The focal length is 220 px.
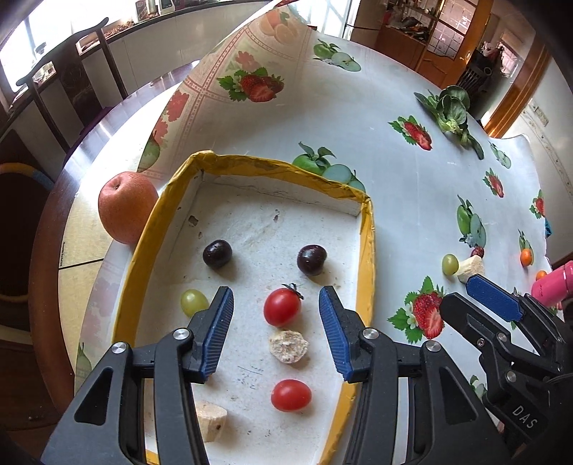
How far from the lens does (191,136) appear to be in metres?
0.245

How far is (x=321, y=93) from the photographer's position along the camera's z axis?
269mm

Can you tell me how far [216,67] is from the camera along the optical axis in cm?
22.7

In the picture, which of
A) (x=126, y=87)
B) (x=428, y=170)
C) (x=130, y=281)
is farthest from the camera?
(x=126, y=87)

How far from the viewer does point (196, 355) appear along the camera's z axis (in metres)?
0.068

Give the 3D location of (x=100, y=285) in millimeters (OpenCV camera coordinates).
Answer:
(-187, 54, 176)

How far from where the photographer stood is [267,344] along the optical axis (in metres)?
0.178

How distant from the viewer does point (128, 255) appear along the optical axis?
8.09 inches

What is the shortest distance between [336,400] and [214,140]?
0.315 m

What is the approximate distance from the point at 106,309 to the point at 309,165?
280mm

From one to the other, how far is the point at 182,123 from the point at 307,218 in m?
0.196

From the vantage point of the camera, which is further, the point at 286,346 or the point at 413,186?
the point at 413,186

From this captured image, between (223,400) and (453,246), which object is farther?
(453,246)

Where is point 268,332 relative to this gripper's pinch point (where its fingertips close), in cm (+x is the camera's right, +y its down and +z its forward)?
(-0.6, 5.2, 5.2)

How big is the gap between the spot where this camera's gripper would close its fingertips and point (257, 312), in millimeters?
71

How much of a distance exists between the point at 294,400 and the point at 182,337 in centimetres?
12.2

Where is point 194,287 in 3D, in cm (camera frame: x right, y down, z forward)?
(-7.6, 4.9, 19.3)

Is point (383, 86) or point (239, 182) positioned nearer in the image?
point (239, 182)

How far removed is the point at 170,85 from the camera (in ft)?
1.317

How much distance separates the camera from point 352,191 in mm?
206

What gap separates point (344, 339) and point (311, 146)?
231mm

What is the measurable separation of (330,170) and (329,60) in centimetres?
23.3

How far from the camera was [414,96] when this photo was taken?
301 mm

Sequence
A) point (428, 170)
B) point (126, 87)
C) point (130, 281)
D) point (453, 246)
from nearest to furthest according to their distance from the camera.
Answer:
point (130, 281) < point (453, 246) < point (428, 170) < point (126, 87)

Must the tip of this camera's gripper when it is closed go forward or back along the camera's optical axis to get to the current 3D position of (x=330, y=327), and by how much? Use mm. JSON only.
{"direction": "back", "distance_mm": 37}

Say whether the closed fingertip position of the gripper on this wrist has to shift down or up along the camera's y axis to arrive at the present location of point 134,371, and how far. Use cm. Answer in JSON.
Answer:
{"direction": "down", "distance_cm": 1.7}

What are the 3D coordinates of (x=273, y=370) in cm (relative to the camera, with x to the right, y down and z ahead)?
(-0.2, 11.9, 16.8)
